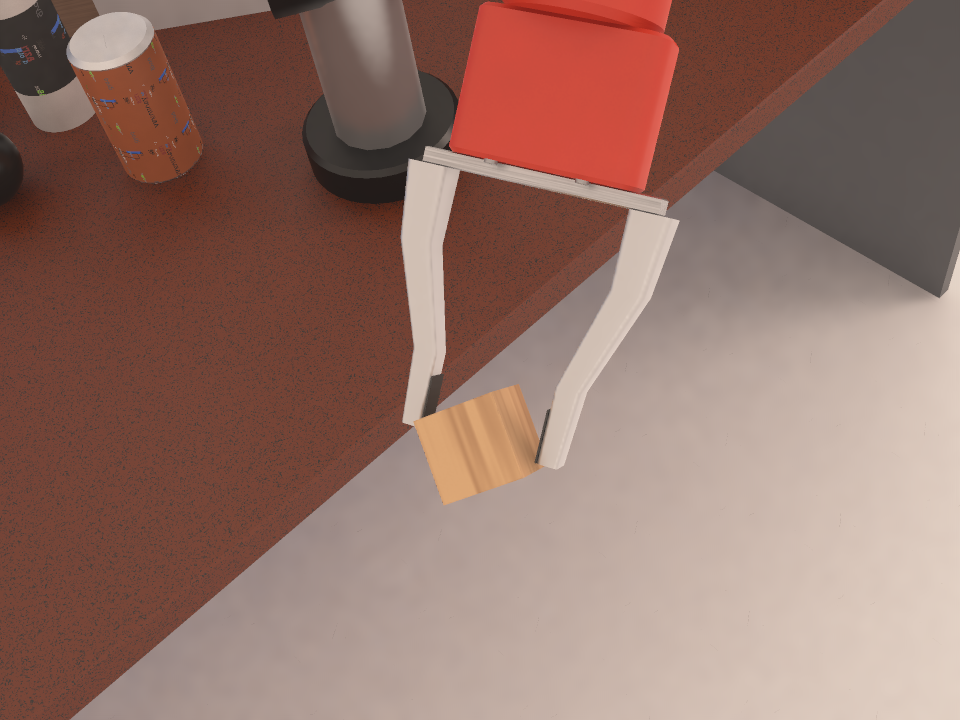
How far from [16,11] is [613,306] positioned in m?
0.687

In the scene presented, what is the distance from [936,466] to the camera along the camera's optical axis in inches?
54.08

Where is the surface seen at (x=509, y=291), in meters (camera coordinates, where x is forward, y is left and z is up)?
(0.820, -0.021, 0.048)

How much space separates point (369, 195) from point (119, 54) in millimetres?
205

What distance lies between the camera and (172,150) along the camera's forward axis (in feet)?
2.993

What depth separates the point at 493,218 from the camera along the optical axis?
864 millimetres

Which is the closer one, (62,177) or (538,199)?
(538,199)

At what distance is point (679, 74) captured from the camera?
0.932 m

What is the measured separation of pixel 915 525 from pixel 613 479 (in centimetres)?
34.9

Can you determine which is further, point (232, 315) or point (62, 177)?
point (62, 177)

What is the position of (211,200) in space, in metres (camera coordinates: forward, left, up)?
(0.916, 0.211, 0.125)

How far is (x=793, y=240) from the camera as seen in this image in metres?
1.607

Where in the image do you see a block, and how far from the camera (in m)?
(479, 444), 0.413 m

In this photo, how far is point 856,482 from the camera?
1.375m

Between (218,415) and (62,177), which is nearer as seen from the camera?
(218,415)

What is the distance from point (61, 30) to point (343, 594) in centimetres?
71.7

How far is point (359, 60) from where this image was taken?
80.8cm

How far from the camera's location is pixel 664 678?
126.5 centimetres
